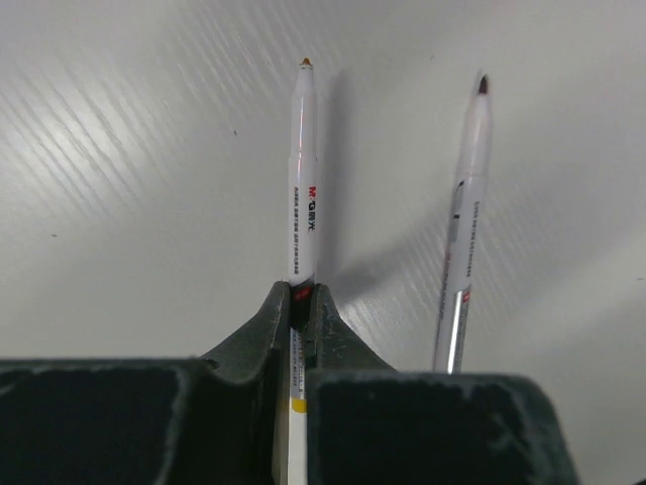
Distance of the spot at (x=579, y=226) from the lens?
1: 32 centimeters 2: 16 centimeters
2
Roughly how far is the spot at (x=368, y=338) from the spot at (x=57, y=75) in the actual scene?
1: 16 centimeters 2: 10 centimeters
1
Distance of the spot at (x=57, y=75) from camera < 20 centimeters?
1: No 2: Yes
2
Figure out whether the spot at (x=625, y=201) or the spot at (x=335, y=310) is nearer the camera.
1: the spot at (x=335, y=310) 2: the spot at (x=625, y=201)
1
